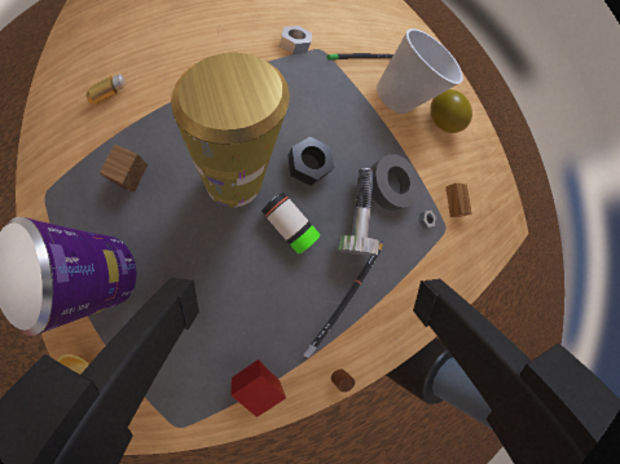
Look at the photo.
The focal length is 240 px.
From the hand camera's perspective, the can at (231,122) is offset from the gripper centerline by 8 cm up.
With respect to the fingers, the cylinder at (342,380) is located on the right.
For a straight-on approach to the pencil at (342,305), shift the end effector 4 cm to the right and 7 cm down.
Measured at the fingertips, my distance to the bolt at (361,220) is 13 cm.
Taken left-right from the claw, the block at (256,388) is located 4 cm to the left.
